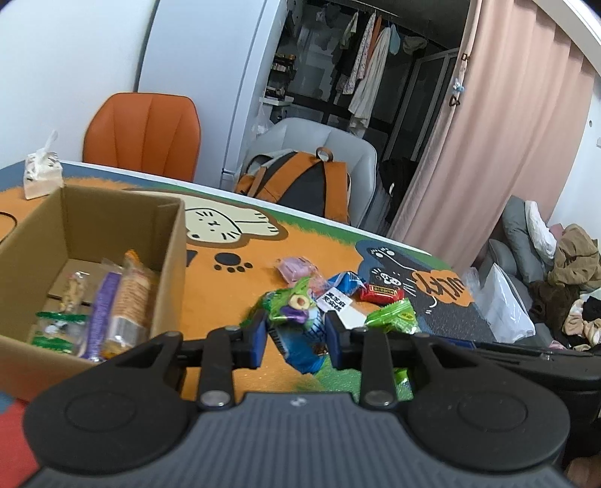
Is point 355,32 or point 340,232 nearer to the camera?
point 340,232

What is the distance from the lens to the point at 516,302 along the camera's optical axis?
1099 millimetres

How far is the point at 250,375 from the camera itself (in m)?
0.237

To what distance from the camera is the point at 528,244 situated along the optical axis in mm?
1535

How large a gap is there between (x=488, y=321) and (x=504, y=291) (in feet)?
0.570

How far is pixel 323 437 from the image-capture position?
1.88 inches

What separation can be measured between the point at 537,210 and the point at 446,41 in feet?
6.754

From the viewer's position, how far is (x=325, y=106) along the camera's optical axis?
295.1 centimetres

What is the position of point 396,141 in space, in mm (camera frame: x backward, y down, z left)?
(-2957, -1272, -1154)

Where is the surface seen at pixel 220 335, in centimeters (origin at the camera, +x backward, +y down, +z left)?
(-9.8, 3.2, 2.8)

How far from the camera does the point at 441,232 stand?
5.657 ft

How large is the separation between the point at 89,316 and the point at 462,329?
48.9 cm

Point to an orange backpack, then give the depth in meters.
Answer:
(301, 184), 0.839 meters

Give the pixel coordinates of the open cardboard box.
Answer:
(171, 240)

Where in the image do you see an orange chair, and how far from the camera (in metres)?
(145, 139), 0.927 metres

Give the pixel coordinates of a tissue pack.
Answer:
[40, 176]

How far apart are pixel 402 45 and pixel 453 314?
2.840 m

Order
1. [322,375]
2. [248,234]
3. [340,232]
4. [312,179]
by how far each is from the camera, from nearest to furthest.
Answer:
[322,375], [248,234], [340,232], [312,179]

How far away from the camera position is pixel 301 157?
35.07 inches

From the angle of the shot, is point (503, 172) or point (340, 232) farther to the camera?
point (503, 172)

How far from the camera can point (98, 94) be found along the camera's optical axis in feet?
2.395
